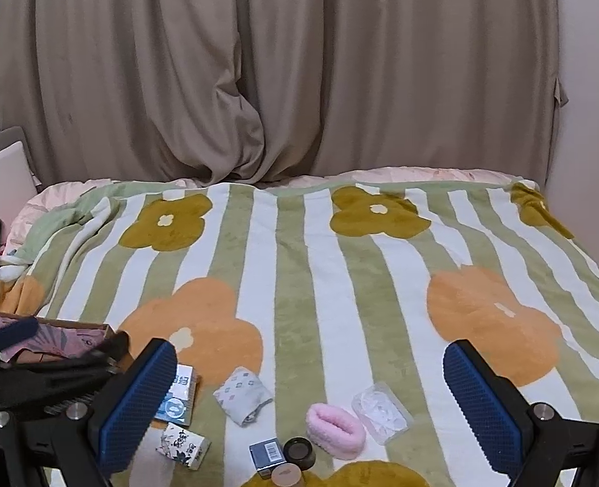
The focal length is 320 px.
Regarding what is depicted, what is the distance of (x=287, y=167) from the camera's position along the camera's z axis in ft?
3.345

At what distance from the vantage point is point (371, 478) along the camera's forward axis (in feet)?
0.926

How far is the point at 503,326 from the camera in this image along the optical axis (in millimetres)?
407

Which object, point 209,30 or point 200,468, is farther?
point 209,30

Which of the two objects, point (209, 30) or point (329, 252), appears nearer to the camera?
point (329, 252)

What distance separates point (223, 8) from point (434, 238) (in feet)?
2.761

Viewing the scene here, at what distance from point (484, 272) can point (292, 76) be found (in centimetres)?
71.5

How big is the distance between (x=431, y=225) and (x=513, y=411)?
67.7cm

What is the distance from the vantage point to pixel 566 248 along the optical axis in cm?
57.0

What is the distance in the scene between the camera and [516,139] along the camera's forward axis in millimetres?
958

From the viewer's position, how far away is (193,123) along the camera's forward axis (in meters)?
0.929

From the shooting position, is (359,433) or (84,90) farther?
(84,90)

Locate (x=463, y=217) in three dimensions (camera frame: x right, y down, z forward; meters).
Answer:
(0.434, -0.070, 0.759)

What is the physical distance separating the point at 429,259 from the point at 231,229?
1.501 ft

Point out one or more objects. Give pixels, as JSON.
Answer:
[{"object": "pink fluffy band", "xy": [335, 430]}, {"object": "clear plastic bag", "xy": [381, 412]}]

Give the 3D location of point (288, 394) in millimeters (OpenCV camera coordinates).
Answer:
(-16, 209, 403)

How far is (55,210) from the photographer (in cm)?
77.7

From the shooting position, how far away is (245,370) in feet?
1.333
